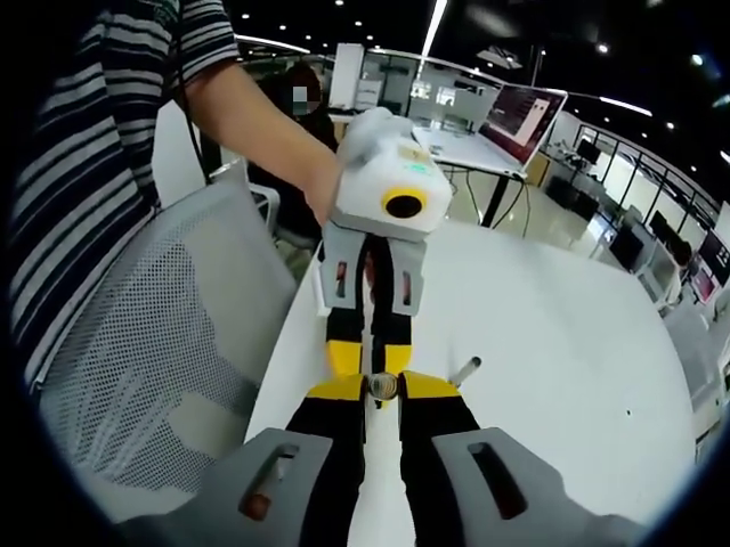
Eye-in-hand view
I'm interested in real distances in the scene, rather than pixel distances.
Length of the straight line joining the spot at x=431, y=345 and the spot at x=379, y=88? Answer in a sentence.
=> A string stretched from the spot at x=431, y=345 to the spot at x=379, y=88 would measure 5400 mm.
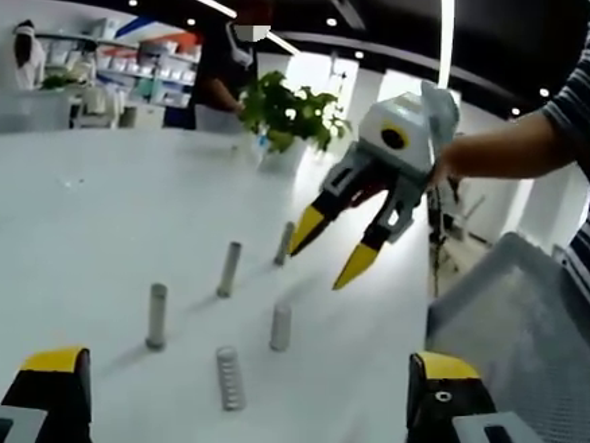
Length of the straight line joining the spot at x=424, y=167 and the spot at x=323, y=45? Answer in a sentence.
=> A string stretched from the spot at x=424, y=167 to the spot at x=323, y=45 would measure 5718 mm.
